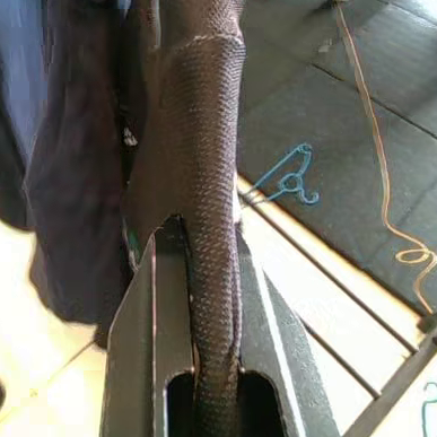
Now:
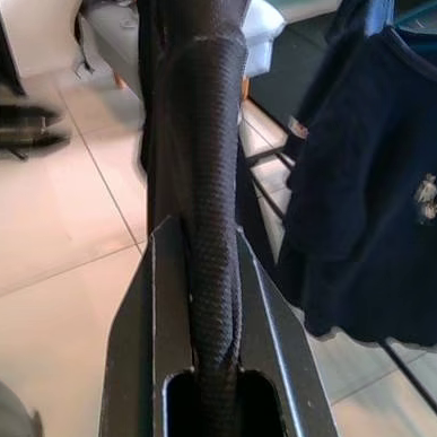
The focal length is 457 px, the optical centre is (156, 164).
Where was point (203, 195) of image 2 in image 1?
on the gripper
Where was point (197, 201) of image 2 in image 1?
on the gripper
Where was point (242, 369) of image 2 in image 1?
on the gripper
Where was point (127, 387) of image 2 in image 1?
on the gripper
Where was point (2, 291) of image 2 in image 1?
out of view
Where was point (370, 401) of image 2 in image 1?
hidden
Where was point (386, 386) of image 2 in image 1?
hidden
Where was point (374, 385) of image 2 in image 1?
hidden
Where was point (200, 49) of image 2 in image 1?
on the gripper
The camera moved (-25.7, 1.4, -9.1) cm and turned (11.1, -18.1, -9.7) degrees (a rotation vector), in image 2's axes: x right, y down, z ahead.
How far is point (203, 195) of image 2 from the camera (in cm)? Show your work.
Match in image 1: it moves with the camera, so can't triangulate
Estimated depth ≈ 7.9 cm
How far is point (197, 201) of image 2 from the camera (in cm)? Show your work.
Match in image 1: it moves with the camera, so can't triangulate
Estimated depth ≈ 7.9 cm
